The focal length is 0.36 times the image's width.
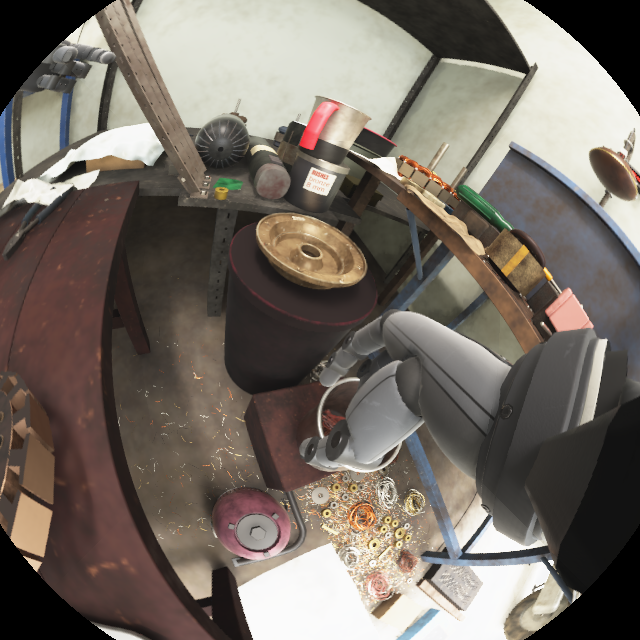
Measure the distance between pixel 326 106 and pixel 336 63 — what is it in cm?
108.4

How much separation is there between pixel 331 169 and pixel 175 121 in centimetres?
30.2

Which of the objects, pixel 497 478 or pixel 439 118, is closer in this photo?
pixel 497 478

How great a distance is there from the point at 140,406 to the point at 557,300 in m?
0.758

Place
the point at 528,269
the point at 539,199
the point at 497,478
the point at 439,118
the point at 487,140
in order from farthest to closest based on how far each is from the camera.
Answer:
the point at 439,118
the point at 487,140
the point at 539,199
the point at 528,269
the point at 497,478

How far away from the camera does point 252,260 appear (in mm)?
330

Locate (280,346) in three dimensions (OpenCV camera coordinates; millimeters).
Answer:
(-63, 42, 361)

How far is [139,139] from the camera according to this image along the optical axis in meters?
0.256

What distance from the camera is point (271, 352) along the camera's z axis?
378 mm

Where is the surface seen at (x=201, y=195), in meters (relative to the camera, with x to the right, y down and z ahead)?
(-0.203, -0.214, 0.316)

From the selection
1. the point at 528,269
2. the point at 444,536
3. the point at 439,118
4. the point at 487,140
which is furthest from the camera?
the point at 439,118

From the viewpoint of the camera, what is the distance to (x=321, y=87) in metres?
0.760

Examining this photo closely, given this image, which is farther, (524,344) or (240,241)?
(240,241)

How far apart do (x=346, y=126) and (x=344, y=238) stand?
213 millimetres

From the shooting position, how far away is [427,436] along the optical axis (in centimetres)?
67.8

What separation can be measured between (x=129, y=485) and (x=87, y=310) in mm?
139

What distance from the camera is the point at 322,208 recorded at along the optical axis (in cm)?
42.7

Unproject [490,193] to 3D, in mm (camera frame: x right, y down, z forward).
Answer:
(324, -240, 302)

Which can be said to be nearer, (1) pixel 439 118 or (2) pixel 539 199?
(2) pixel 539 199

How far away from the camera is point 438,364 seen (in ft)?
0.224

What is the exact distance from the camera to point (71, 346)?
0.098m

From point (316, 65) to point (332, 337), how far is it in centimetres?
135.2

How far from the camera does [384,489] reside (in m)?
0.506
